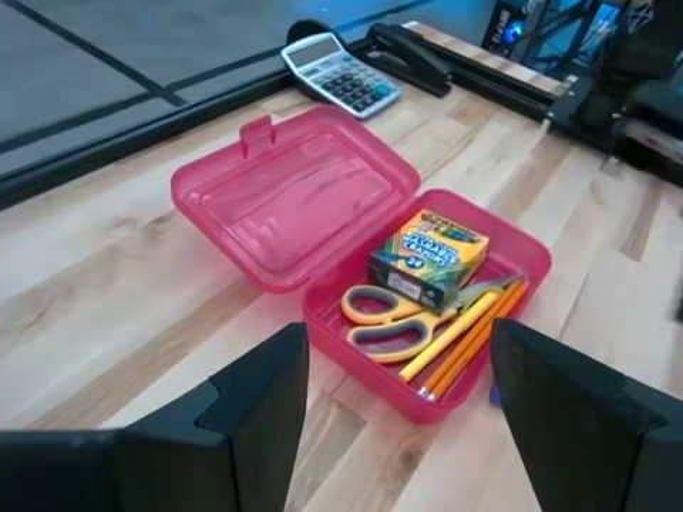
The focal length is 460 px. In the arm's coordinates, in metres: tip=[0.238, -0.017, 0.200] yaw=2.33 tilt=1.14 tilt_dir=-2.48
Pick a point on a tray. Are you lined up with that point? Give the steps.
Tray: at (376, 370)
Where the gripper would land if lowered vertically: below the image
Offset right in the image ≈ 0.042 m
Offset up in the image ≈ 0.109 m
Image right, in the arm's axes = (cos(yaw), sin(yaw)) = (cos(2.33), sin(2.33)) = (-0.688, 0.725)
Image up, in the arm's axes = (-sin(yaw), cos(yaw)) = (-0.725, -0.688)
Move = offset right × image right + offset up × image up = 0.042 × (-0.688, 0.725) + 0.109 × (-0.725, -0.688) = (-0.108, -0.045) m
Target = tip + move = (0.238, -0.017) + (-0.108, -0.045) = (0.130, -0.062) m
Length of the move = √((-0.108)² + (-0.045)²) = 0.117 m
Lined up (within 0.02 m)? 0.117 ≥ 0.02, so no
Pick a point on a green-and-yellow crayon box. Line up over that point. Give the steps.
Green-and-yellow crayon box: at (429, 259)
Where the gripper would land if lowered vertically: below the image
Offset right in the image ≈ 0.086 m
Offset up in the image ≈ 0.212 m
Image right, in the arm's axes = (cos(yaw), sin(yaw)) = (cos(2.33), sin(2.33)) = (-0.688, 0.725)
Image up, in the arm's axes = (-sin(yaw), cos(yaw)) = (-0.725, -0.688)
Move = offset right × image right + offset up × image up = 0.086 × (-0.688, 0.725) + 0.212 × (-0.725, -0.688) = (-0.213, -0.084) m
Target = tip + move = (0.238, -0.017) + (-0.213, -0.084) = (0.025, -0.101) m
Length of the move = √((-0.213)² + (-0.084)²) = 0.229 m
Lined up to begin with (within 0.02 m)? 0.229 ≥ 0.02, so no
